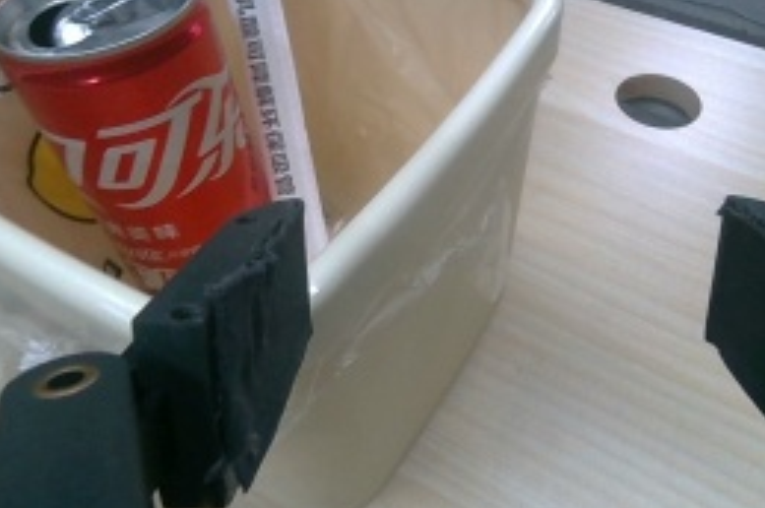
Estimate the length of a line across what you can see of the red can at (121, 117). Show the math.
Actual span ~ 5.2 cm
Edge pixels: (60, 156), (221, 56)
Span in pixels = sqrt((221 - 60)**2 + (156 - 56)**2) = 190 px
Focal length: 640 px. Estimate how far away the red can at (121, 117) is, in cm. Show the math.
Depth = focal length * actual span / span in pixels = 640 * 5.2 / 190 = 17.5 cm
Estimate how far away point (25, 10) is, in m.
0.171
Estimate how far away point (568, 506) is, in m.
0.233
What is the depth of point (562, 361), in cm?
27.1
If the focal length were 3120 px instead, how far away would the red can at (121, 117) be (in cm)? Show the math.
Depth = focal length * actual span / span in pixels = 3120 * 5.2 / 190 = 85.4 cm
